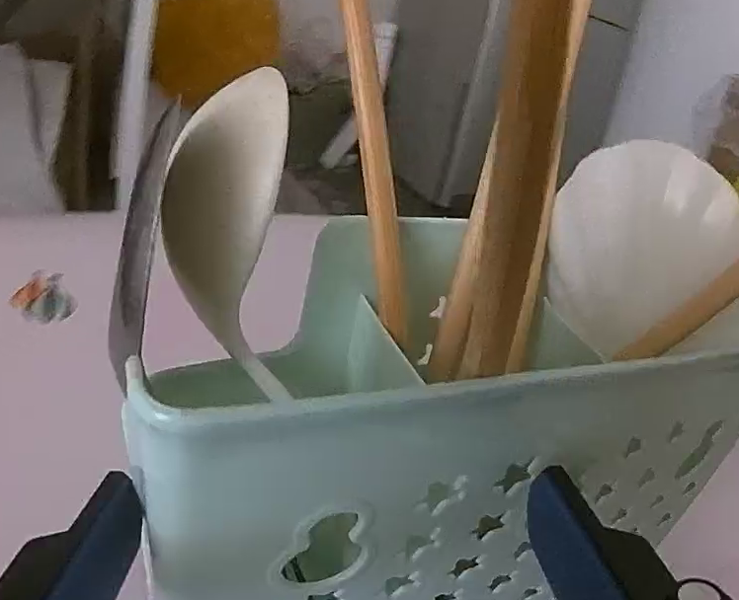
Q: Is the spot at x=363, y=208 or the caddy @ x=434, y=486 the nearer one?
A: The caddy @ x=434, y=486
Q: Is the spot at x=672, y=70 or the spot at x=691, y=543 the nearer one?
A: The spot at x=691, y=543
Q: Is the spot at x=661, y=445 or the spot at x=446, y=101 the nearer one?
A: The spot at x=661, y=445
Q: Is the spot at x=14, y=369 or the spot at x=85, y=6 the nearer one?
A: The spot at x=14, y=369
